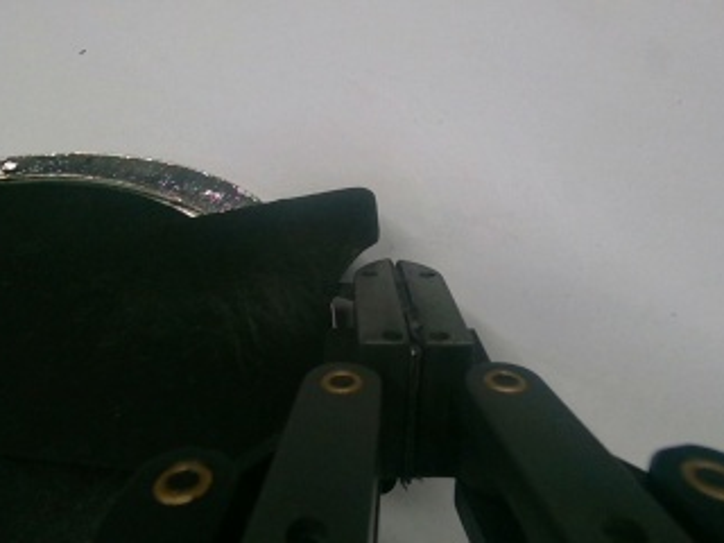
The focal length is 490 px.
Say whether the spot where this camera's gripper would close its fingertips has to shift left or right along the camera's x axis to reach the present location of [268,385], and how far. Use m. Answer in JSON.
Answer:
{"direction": "left", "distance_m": 0.024}

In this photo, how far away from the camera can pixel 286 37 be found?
179 millimetres

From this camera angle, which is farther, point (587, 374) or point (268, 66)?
point (268, 66)

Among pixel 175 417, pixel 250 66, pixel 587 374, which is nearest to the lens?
pixel 175 417

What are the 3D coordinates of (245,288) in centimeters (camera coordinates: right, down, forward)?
(-2.3, 0.3, 9.8)

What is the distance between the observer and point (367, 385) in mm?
68

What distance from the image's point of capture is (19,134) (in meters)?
0.157

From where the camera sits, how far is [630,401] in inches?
4.47

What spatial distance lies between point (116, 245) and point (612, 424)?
11.8cm

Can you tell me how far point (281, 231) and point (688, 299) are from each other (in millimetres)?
104

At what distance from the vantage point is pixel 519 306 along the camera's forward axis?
0.125m

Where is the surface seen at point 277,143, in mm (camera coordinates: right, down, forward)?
(-27, -40, 154)

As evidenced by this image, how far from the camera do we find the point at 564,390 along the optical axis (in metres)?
0.115

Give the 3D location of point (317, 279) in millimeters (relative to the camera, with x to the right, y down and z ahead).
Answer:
(-9, 2, 99)

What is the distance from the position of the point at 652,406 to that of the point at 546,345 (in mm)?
26

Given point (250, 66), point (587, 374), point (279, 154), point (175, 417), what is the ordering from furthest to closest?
point (250, 66) → point (279, 154) → point (587, 374) → point (175, 417)

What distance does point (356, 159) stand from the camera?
0.492 ft

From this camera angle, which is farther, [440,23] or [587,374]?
[440,23]

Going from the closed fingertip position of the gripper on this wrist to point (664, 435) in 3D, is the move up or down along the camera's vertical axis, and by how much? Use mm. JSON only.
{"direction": "down", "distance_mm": 30}

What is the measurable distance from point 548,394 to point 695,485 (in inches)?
0.71

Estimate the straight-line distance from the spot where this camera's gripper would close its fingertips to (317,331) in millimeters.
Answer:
23

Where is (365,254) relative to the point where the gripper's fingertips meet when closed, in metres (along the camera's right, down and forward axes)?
(-0.005, -0.011, 0.018)

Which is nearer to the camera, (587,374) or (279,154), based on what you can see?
(587,374)

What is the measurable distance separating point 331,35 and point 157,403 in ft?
0.474

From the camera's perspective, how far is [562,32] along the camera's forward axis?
0.580ft

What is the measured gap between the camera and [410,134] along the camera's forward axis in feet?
0.507
